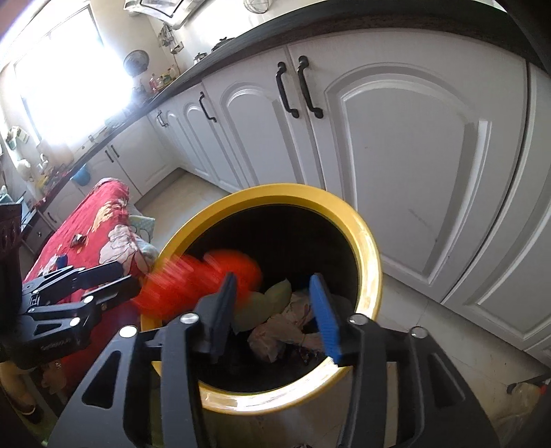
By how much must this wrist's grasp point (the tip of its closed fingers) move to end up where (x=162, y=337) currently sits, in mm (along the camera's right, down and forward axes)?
(-48, 10, -59)

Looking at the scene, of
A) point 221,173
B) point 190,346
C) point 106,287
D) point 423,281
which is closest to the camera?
point 190,346

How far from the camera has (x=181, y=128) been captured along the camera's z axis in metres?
0.97

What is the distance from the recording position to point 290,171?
0.57 metres

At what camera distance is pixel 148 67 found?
1.42 metres

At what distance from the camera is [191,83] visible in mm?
575

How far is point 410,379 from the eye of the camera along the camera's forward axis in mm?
48

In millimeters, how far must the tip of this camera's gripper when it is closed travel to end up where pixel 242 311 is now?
248

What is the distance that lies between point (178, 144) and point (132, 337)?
1.41 meters

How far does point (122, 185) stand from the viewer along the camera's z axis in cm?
50.6

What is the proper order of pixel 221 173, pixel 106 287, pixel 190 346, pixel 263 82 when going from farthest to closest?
pixel 221 173, pixel 263 82, pixel 106 287, pixel 190 346

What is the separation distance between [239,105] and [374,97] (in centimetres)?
38.0

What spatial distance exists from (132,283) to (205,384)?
0.11 m

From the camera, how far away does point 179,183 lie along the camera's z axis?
164.9 cm

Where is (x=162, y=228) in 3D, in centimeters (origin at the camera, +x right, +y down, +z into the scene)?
(-75.6, 1.4, 128.7)

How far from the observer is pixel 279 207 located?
281 millimetres

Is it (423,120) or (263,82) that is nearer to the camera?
(423,120)

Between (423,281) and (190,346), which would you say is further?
(423,281)

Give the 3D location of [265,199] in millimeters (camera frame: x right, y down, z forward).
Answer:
(-11, -36, 284)

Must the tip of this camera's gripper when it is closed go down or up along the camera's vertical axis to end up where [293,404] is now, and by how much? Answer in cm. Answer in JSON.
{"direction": "down", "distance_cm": 8.3}

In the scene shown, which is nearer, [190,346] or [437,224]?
[190,346]

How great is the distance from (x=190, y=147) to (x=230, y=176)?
386 mm

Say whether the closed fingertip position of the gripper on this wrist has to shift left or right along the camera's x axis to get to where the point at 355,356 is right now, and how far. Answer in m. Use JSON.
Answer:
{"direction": "right", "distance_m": 0.029}

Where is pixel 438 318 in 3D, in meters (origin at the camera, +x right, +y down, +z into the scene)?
(0.468, 0.263, 0.421)

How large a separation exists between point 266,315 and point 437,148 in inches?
15.78

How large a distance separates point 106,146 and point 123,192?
1.33 metres

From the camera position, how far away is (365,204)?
433 mm
